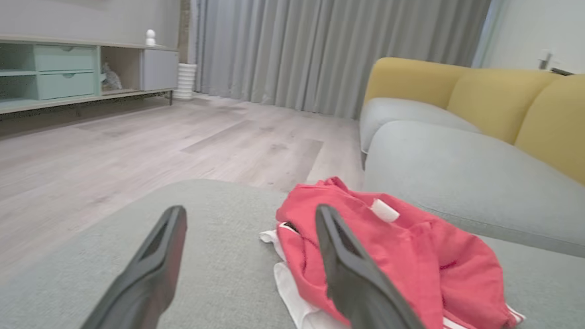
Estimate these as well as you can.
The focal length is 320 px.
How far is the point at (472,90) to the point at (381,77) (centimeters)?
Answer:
About 74.2 cm apart.
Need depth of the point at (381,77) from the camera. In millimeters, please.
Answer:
About 2841 mm.
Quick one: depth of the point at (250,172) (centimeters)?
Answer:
Somewhere near 162.0 cm.
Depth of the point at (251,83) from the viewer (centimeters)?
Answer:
I'd estimate 380.5 cm.
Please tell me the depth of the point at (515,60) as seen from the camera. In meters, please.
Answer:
2.521 m.
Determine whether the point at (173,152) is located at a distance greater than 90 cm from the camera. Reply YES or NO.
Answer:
YES
